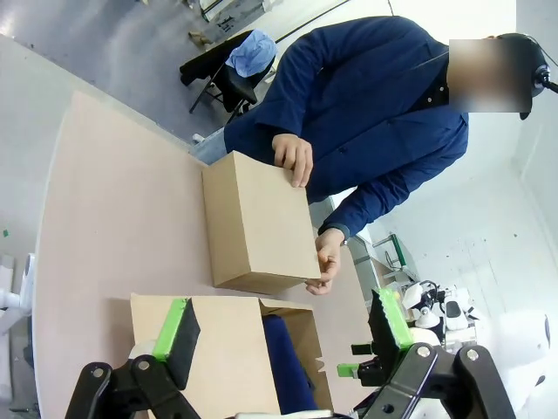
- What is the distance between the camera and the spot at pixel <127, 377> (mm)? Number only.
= 85
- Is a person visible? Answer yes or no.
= yes
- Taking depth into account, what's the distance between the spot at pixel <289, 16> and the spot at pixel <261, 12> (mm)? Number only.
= 292
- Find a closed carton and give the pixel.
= <257, 223>
